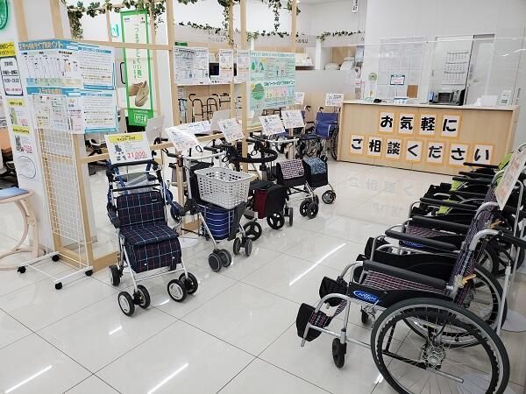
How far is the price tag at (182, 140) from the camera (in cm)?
343.0
